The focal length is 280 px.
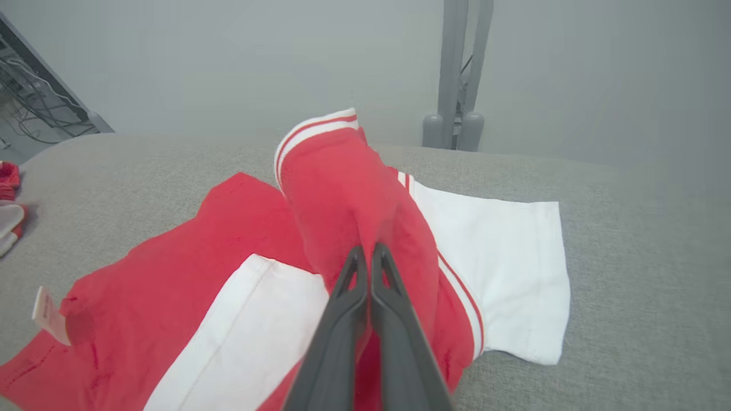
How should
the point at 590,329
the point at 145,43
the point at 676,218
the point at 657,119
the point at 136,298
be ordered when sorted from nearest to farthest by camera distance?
the point at 590,329 < the point at 136,298 < the point at 676,218 < the point at 657,119 < the point at 145,43

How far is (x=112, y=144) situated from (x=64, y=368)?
13.43 inches

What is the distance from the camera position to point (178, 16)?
0.50m

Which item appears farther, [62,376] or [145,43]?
[145,43]

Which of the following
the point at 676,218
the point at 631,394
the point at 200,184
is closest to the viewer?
the point at 631,394

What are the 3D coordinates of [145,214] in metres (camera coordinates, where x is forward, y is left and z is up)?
(0.267, 0.212, -0.009)

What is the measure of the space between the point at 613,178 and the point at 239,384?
0.35 m

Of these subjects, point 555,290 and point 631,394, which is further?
point 555,290

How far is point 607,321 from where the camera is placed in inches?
6.61

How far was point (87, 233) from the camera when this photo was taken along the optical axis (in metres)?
0.26

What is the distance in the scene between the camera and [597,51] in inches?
15.16

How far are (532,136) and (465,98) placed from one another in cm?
14.8

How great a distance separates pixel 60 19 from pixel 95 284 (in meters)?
0.74

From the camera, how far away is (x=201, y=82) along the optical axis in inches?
23.91

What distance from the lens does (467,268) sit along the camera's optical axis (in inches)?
7.47

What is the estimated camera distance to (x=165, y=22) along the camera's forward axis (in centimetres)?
51.4

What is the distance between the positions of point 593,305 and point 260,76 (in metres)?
0.61

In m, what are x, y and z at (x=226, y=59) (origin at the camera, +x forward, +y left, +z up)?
(0.546, 0.274, 0.290)

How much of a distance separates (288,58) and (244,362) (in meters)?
0.51

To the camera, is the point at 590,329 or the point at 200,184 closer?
the point at 590,329

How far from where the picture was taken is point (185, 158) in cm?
33.5

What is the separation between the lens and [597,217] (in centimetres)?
22.6

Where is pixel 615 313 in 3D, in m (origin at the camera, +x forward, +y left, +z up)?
(0.171, -0.158, -0.068)
